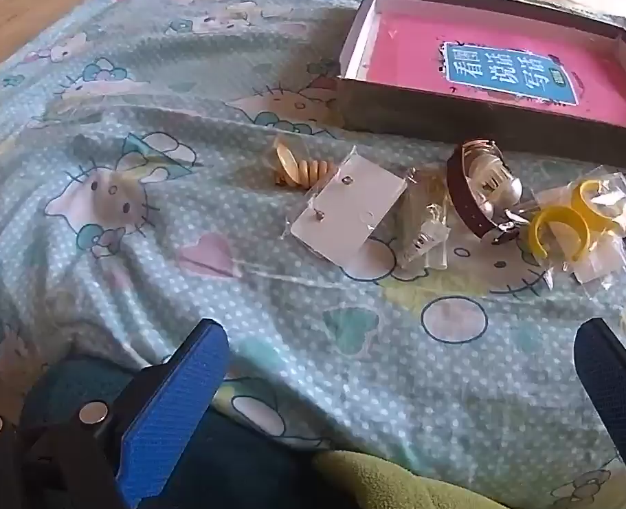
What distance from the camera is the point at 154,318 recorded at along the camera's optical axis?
220 mm

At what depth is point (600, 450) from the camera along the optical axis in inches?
6.98

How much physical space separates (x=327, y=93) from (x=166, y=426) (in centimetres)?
29.4

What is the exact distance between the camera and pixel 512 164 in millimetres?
268

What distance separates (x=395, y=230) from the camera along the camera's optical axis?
244 mm

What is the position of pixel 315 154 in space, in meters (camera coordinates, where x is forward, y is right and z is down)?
(0.273, 0.001, -0.065)

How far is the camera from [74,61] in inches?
15.23

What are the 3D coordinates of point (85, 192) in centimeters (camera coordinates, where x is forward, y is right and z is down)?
(28.2, -17.2, -4.0)

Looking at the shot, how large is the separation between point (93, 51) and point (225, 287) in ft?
1.17

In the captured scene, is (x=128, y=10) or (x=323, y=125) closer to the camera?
(x=323, y=125)

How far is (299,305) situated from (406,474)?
102mm

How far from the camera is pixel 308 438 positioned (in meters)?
0.20

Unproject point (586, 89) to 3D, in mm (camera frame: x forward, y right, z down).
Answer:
(312, 251, -153)

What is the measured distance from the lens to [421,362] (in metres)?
0.21

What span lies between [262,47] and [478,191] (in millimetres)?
249

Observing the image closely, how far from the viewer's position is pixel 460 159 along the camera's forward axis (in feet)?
0.78

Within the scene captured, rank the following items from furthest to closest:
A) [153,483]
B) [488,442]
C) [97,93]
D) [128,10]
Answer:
[128,10] → [97,93] → [488,442] → [153,483]

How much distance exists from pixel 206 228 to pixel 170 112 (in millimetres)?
103

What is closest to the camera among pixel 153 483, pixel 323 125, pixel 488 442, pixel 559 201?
pixel 153 483

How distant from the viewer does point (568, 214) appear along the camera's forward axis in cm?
21.2

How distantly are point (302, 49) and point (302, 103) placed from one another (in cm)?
8.3

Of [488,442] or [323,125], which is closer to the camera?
[488,442]

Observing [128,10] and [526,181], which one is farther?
[128,10]
